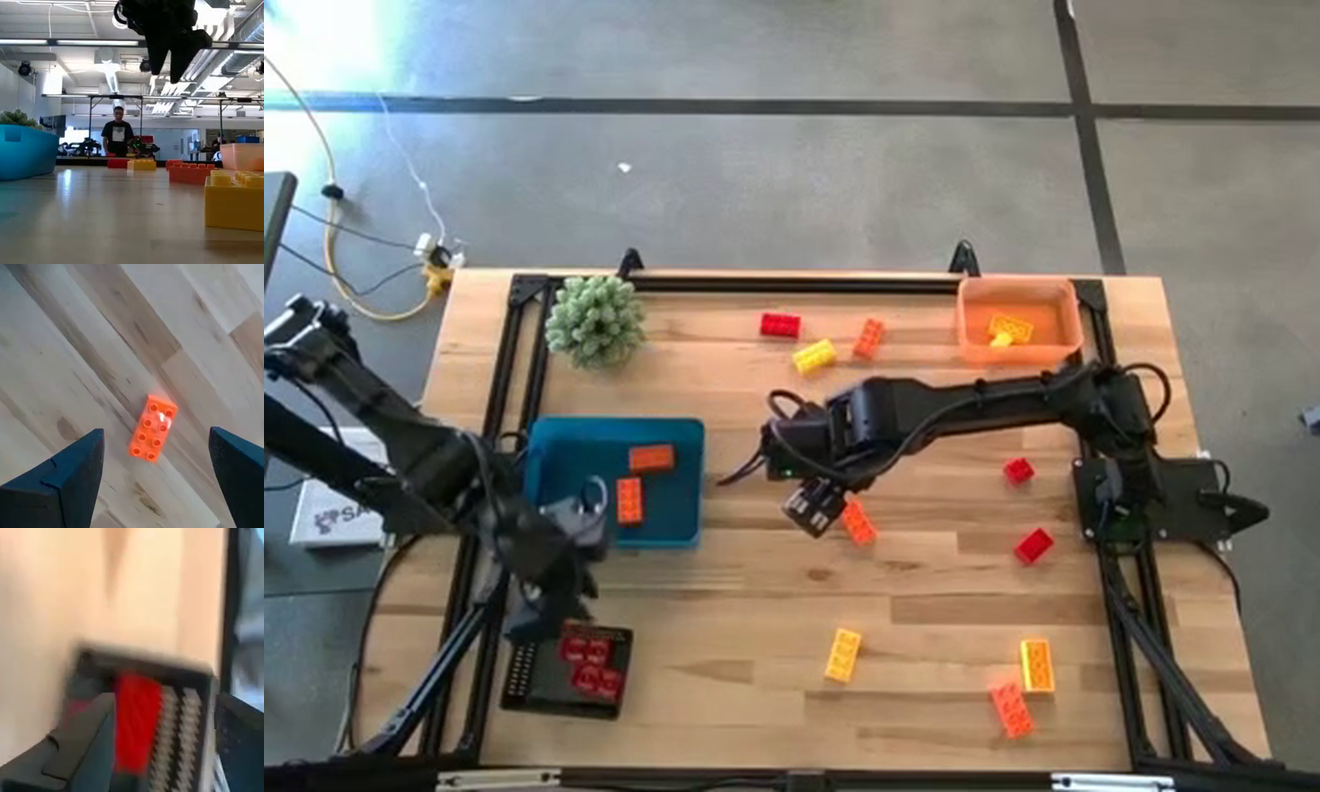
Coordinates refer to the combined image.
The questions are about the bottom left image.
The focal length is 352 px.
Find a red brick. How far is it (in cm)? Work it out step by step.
Location: (138, 723)
Endpoints: (138, 674), (138, 774)
Apparent span = 774 - 674 = 100 px
True span ≈ 7.5 cm
Depth = focal length × true span / apparent span = 352 × 7.5 / 100 = 26.4 cm
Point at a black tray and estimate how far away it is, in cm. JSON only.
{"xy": [185, 736], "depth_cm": 27.5}
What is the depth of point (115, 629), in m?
0.284
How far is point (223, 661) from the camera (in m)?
0.340
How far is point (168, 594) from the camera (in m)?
0.311
